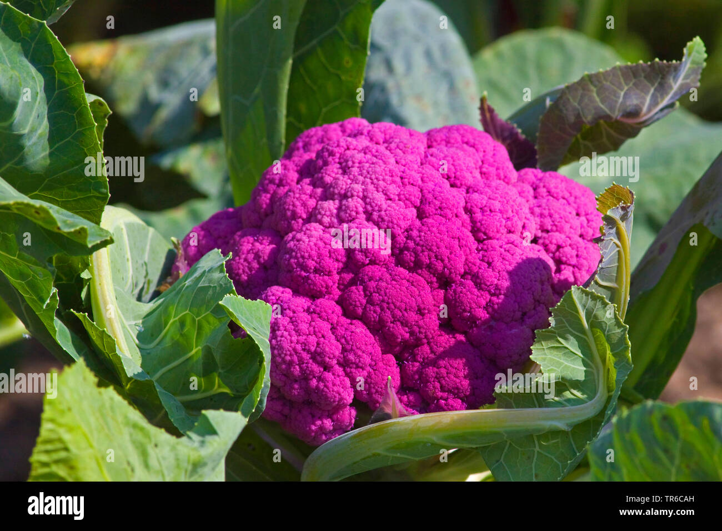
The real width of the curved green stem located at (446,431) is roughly 15 millimeters.
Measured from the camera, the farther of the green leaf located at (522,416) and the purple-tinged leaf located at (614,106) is the purple-tinged leaf.
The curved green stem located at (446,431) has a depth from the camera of 391 millimeters.
